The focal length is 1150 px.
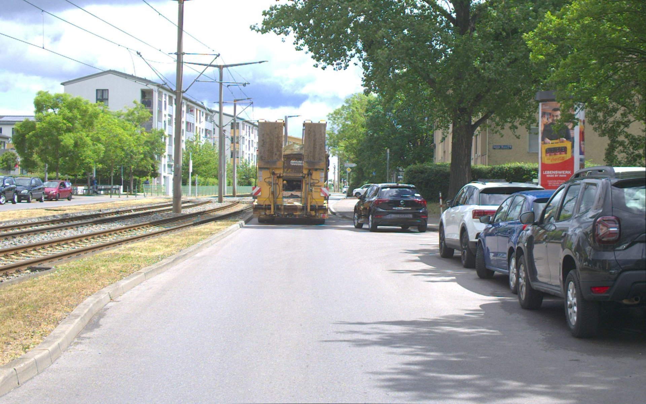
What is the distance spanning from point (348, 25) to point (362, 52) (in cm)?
363

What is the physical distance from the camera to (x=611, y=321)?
1148cm

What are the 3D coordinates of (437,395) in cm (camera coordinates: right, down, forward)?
(86, 145, 848)

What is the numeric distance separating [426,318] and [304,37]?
108 feet

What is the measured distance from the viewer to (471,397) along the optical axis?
8412mm

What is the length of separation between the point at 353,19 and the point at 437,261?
838 inches

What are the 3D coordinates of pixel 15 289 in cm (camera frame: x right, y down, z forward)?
(-420, 125, 1587)

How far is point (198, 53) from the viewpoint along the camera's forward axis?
2033 inches

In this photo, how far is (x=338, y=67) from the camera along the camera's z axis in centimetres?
4354

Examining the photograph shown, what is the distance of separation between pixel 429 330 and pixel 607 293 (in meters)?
2.04

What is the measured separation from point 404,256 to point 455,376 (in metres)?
14.6

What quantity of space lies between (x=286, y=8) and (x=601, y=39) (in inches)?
811

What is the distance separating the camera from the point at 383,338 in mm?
11457

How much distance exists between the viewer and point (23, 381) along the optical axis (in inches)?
337

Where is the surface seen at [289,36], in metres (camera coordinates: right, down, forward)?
(-1.21, -6.11, 44.06)

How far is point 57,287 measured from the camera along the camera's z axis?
15641 mm

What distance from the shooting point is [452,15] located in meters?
45.2

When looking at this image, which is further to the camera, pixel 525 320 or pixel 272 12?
pixel 272 12

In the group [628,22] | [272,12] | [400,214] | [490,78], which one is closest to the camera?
[628,22]

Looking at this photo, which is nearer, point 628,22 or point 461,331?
point 461,331

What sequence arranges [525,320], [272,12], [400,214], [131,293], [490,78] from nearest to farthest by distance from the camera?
[525,320]
[131,293]
[400,214]
[272,12]
[490,78]

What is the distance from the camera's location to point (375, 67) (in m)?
44.5

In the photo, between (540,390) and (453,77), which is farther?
(453,77)
